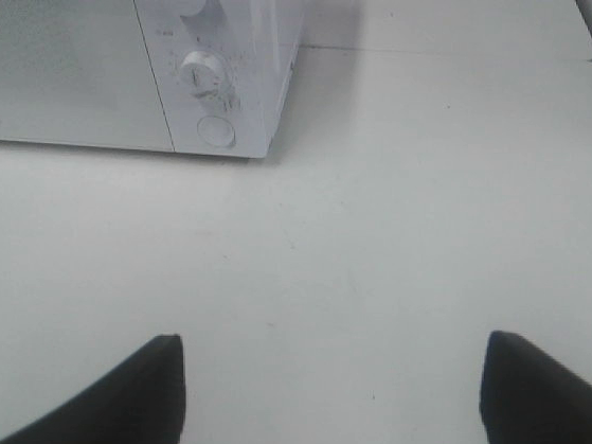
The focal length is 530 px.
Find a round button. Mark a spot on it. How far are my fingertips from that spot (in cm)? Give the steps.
Where the fingertips would meet: at (333, 371), depth ~ 12.0 cm
Round button: at (216, 131), depth ~ 50.4 cm
Forward = object depth - fingertip depth = 50.4 - 12.0 = 38.4 cm
Right of the fingertips ~ -11.1 cm
Down from the fingertips ~ -12.8 cm
Total distance = sqrt(forward**2 + right**2 + down**2) = sqrt(38.4**2 + (-11.1)**2 + (-12.8)**2) = 42.0 cm
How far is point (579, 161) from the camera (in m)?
0.554
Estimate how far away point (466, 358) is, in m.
0.400
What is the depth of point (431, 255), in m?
0.466
